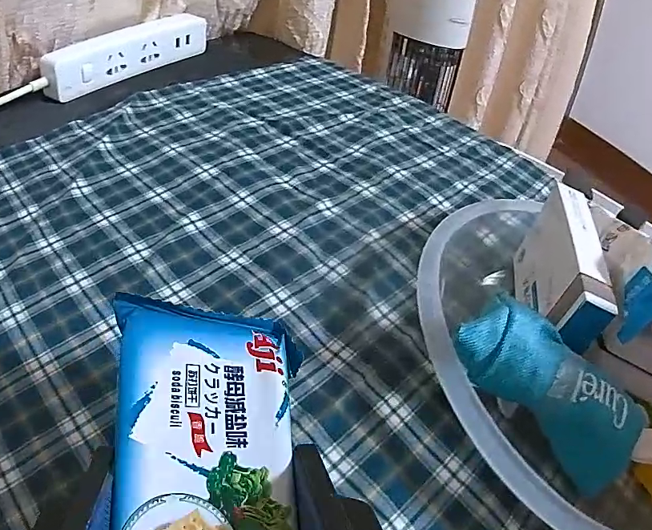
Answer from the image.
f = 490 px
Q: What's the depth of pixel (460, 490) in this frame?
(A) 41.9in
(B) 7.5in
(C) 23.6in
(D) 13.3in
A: (B) 7.5in
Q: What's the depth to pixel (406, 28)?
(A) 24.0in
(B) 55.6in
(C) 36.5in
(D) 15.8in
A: (A) 24.0in
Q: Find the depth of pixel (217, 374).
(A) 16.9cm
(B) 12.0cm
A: (B) 12.0cm
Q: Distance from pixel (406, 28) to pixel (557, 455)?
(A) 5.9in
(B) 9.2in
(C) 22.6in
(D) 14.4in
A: (C) 22.6in
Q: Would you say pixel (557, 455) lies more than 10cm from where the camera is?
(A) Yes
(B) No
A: (A) Yes
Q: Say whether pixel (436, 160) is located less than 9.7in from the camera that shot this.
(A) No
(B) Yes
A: (A) No
